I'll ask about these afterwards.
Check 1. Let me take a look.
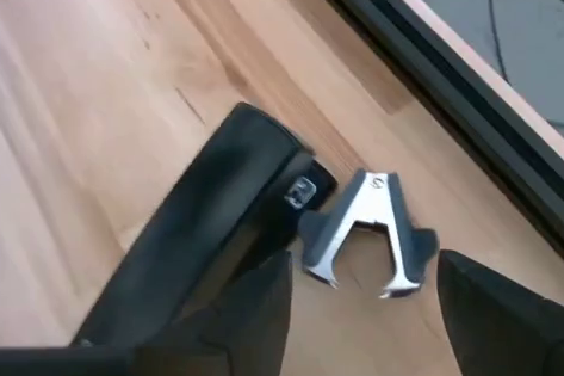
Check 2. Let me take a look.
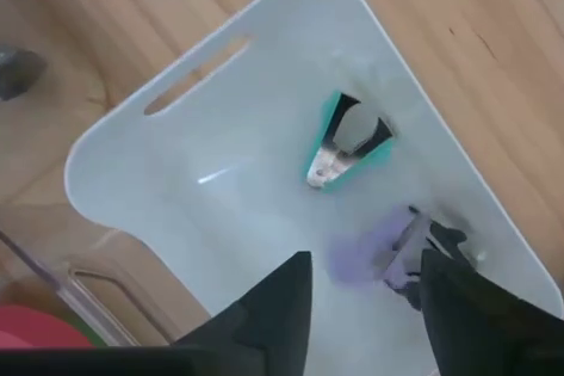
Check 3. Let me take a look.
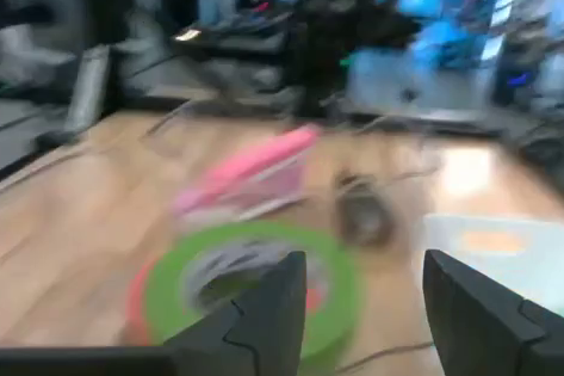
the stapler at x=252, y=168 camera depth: 38.9cm.
